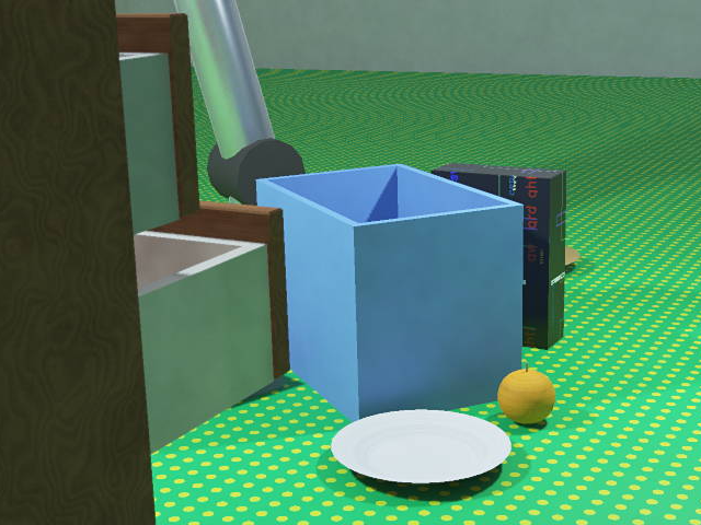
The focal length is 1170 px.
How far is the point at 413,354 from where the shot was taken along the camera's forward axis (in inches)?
49.12

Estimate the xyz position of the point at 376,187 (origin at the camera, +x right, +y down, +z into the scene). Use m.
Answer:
(0.033, -0.097, 1.509)

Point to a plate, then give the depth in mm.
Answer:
(421, 446), 1181 mm

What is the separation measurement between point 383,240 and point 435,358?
0.150 m

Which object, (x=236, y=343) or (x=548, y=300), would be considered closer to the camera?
(x=236, y=343)

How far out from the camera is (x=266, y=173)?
164.3 cm

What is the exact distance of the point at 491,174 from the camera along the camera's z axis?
4.746 ft

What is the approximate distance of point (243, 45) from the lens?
161.3 centimetres

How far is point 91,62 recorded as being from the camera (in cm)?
40.8

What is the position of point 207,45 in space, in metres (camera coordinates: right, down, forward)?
(-0.194, -0.296, 1.589)

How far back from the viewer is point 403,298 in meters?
1.227

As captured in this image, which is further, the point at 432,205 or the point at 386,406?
the point at 432,205

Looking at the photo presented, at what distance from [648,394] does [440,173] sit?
380 mm

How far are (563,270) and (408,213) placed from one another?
21.0cm

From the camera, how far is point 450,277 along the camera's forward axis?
1245 millimetres

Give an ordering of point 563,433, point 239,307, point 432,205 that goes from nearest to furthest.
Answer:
point 239,307 → point 563,433 → point 432,205

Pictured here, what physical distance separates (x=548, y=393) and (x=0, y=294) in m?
0.905

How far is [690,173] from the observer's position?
2558mm
